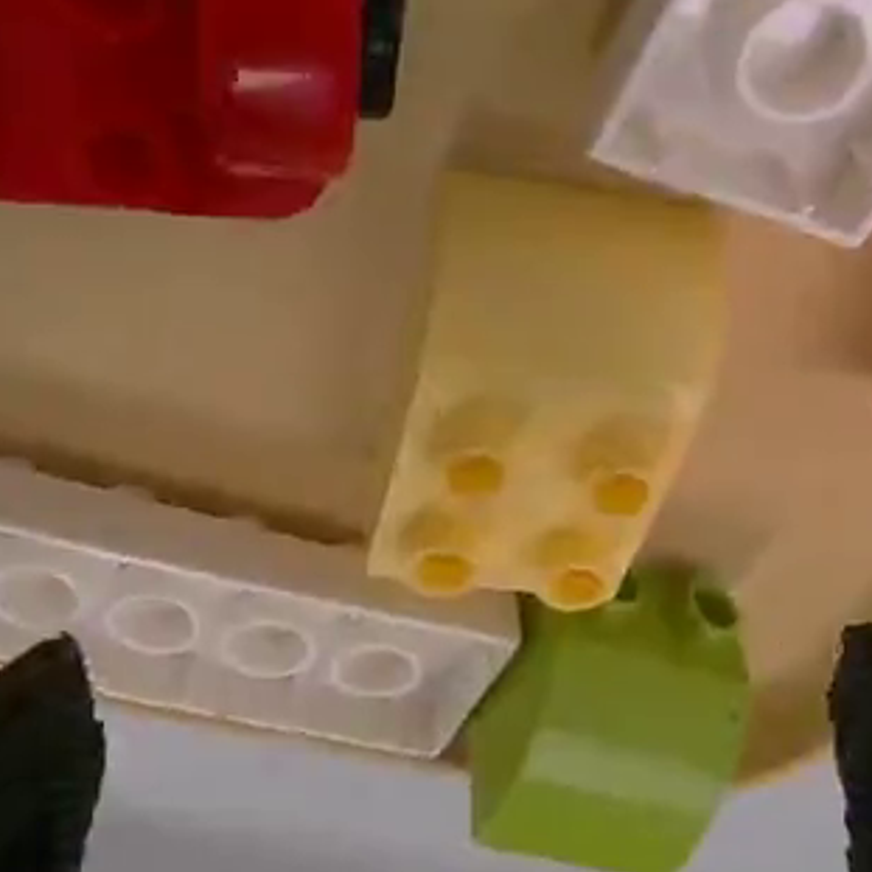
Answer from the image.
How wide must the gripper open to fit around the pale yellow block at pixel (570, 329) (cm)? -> My estimate is 3.1 cm.
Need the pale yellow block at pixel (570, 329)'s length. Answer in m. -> Around 0.050 m, longest side.
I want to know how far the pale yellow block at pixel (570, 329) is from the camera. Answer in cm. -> About 11.5 cm.
